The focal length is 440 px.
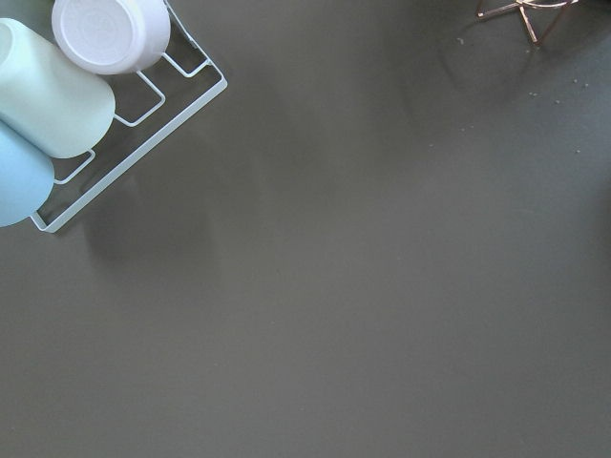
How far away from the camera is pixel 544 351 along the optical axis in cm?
37.0

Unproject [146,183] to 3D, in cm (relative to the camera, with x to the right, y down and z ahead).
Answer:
(-15.5, -4.7, 43.2)

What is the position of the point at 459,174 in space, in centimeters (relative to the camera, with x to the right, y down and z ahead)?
(13.8, -5.2, 39.9)

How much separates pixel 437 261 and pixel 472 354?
83 mm

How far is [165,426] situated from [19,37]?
32.5cm

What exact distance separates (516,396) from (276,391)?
201 mm

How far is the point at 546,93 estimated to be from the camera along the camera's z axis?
0.401 metres

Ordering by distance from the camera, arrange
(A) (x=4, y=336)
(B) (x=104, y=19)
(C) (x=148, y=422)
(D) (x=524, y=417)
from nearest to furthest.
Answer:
(B) (x=104, y=19) → (D) (x=524, y=417) → (C) (x=148, y=422) → (A) (x=4, y=336)

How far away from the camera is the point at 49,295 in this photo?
42.6 cm

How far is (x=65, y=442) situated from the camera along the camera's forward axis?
15.87 inches

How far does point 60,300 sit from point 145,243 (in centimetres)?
9.8

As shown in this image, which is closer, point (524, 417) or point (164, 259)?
point (524, 417)

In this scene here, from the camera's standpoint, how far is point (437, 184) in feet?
1.313

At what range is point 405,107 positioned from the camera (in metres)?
0.414

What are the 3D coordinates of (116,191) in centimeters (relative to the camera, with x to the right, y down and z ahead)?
(-18.5, -3.9, 43.4)

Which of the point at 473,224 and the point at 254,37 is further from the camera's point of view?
the point at 254,37

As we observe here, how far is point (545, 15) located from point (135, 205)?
16.83 inches

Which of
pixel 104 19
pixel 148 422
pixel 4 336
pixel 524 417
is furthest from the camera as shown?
pixel 4 336

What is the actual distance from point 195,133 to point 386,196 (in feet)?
0.639

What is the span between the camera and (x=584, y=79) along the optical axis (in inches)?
15.73

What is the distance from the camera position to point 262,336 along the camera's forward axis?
0.398m

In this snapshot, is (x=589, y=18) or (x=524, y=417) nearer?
(x=524, y=417)

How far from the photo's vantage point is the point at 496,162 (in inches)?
15.64
